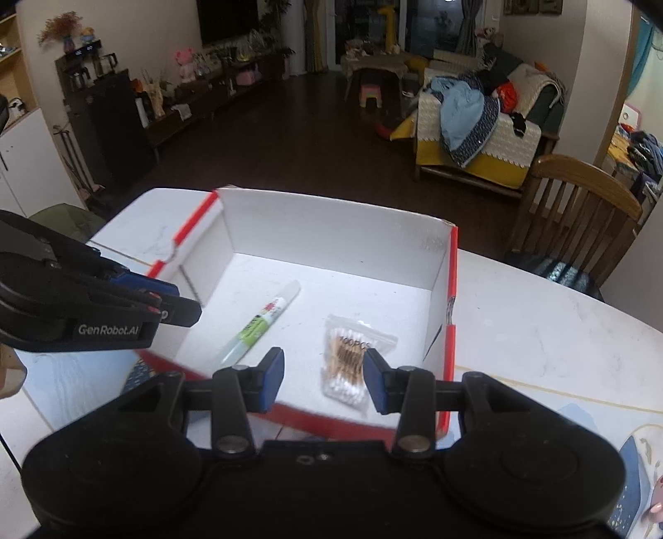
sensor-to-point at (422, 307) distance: 0.362 m
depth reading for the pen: 0.341 m
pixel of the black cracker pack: black cracker pack not found
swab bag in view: YES
